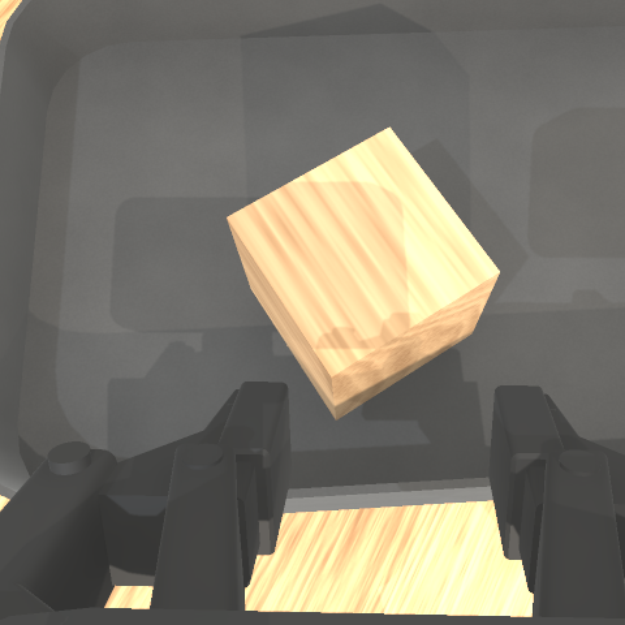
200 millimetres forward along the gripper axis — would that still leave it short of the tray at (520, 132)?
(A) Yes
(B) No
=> B
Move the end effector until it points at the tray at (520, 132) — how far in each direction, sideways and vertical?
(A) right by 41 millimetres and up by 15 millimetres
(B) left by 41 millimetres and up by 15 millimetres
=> A
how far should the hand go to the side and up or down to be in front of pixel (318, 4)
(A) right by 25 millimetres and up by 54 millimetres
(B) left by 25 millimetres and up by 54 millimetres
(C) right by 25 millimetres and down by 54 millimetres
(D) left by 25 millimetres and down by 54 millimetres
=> B
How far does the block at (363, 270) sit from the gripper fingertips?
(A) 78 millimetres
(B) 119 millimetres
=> A
